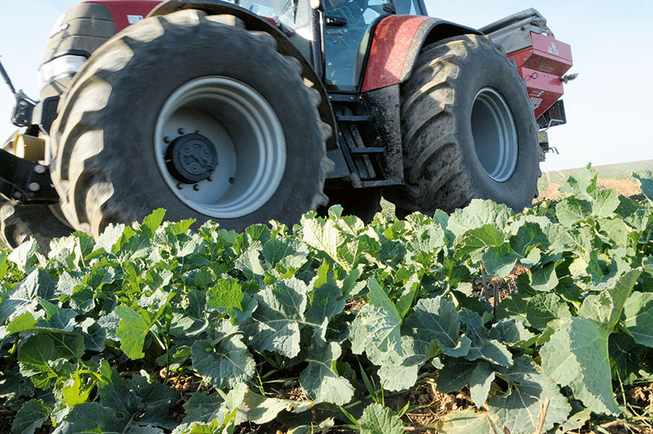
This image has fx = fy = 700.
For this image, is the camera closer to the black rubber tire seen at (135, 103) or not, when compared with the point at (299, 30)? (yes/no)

Yes.

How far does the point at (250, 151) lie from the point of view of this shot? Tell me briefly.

416 cm, roughly.

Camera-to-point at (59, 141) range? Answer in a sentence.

I'd say 351 cm.

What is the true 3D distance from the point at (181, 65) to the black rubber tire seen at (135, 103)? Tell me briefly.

Approximately 35 cm.

